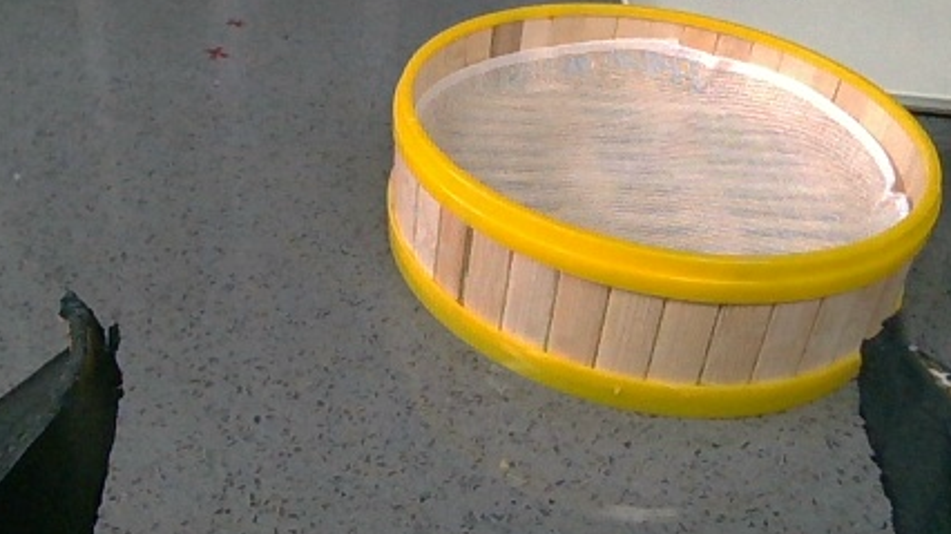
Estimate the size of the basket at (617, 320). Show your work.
Actual size ≈ 18.4 cm
Edge pixels: (396, 149), (907, 269)
Size in the image = √((907 - 396)² + (269 - 149)²) = 525 px
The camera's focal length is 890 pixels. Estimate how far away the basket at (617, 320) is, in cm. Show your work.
Distance = focal length × actual size / size in the image = 890 × 18.4 / 525 = 31.2 cm
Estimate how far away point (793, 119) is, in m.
0.421
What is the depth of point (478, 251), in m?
0.315
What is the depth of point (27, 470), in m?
0.077
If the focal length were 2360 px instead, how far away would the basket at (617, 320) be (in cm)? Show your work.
Distance = focal length × actual size / size in the image = 2360 × 18.4 / 525 = 82.7 cm
